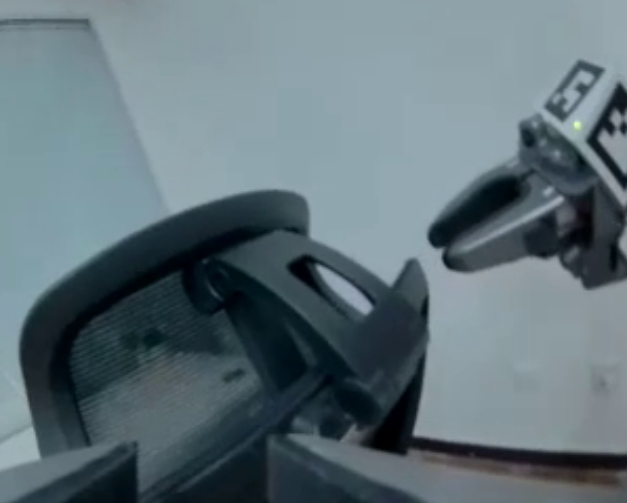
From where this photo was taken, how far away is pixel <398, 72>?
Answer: Around 0.948 metres.
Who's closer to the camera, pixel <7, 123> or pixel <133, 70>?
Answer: Pixel <7, 123>.
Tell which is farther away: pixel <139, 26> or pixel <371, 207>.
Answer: Pixel <139, 26>.
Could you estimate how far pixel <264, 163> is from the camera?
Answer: Around 1.276 metres.
